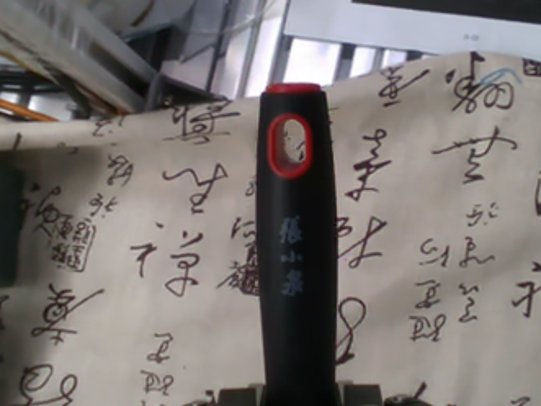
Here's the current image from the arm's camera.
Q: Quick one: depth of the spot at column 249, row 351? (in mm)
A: 414 millimetres
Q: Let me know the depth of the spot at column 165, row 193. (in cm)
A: 44.4 centimetres
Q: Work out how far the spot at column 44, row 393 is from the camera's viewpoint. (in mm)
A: 439 millimetres
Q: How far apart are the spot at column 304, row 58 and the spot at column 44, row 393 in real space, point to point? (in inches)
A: 9.8 inches
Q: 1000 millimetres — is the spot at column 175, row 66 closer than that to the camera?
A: yep
